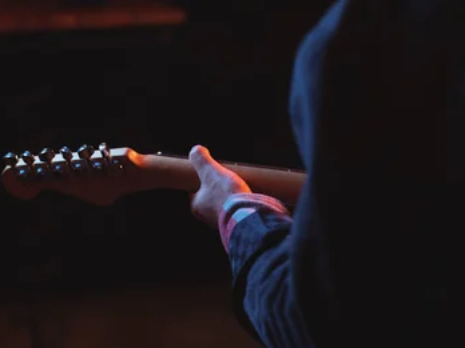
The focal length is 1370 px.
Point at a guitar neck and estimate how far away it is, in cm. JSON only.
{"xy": [247, 172], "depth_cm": 223.9}
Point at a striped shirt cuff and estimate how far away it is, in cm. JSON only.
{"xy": [245, 211], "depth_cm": 188.0}
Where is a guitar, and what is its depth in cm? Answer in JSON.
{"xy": [127, 175], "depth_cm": 224.2}
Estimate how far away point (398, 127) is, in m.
1.551
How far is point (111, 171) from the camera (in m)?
2.228
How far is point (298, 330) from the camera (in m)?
1.675
